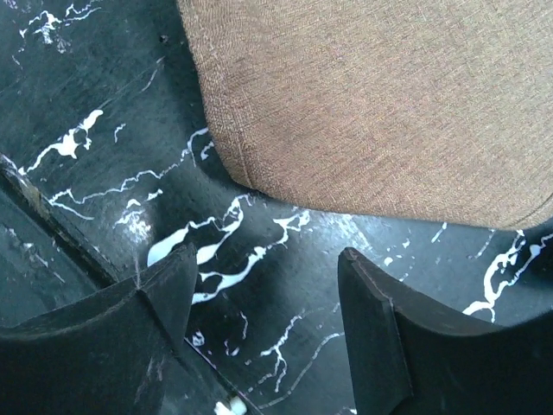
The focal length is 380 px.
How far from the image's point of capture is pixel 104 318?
0.262ft

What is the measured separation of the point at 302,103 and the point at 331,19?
0.144 feet

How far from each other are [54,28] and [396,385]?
0.623ft

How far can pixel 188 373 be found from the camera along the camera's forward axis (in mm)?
188

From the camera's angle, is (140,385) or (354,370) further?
(354,370)

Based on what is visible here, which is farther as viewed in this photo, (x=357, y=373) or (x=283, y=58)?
(x=283, y=58)

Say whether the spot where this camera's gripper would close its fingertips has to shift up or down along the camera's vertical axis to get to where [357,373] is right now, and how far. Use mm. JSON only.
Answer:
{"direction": "down", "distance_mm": 34}

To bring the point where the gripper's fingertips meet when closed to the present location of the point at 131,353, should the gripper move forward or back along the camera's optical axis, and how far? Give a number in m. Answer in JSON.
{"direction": "back", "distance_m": 0.061}

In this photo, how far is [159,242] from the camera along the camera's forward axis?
0.588 ft

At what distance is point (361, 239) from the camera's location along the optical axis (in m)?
0.196

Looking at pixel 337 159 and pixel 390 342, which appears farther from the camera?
pixel 337 159

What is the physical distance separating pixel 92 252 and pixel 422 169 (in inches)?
6.73

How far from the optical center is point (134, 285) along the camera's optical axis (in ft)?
0.338

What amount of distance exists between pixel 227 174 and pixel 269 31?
0.234 feet

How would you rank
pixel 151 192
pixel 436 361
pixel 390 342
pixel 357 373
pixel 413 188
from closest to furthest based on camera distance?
pixel 436 361
pixel 390 342
pixel 357 373
pixel 151 192
pixel 413 188

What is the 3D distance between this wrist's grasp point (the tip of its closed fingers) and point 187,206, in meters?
0.052

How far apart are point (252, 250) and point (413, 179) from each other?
0.093 metres

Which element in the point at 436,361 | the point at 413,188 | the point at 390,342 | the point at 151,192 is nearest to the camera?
the point at 436,361

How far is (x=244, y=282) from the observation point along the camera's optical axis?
0.187 metres

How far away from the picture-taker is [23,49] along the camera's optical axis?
0.538 feet

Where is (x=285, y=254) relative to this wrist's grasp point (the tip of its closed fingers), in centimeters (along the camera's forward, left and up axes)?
(4.1, -0.9, -0.5)

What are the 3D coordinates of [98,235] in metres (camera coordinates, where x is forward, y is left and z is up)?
(0.174, 0.083, -0.013)

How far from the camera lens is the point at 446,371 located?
0.057 m

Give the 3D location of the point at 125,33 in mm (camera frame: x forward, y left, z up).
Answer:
(170, 68, 79)

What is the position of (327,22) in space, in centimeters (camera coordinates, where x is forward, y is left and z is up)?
(18.5, -2.6, 9.1)

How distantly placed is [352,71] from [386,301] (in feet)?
0.446

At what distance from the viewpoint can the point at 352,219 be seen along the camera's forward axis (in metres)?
0.195
